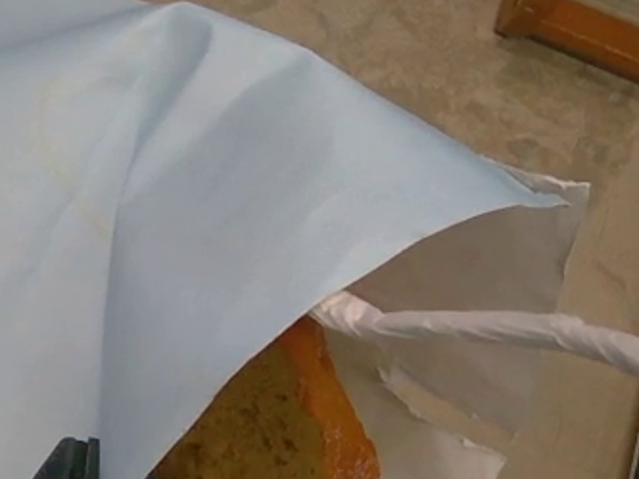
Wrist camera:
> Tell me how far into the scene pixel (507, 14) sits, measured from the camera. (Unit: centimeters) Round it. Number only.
42
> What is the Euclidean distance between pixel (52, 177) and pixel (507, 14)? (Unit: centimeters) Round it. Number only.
27
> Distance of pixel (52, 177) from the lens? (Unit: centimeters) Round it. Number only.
23
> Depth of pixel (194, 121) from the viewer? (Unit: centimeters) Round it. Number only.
17
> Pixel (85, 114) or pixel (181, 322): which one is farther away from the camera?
pixel (85, 114)
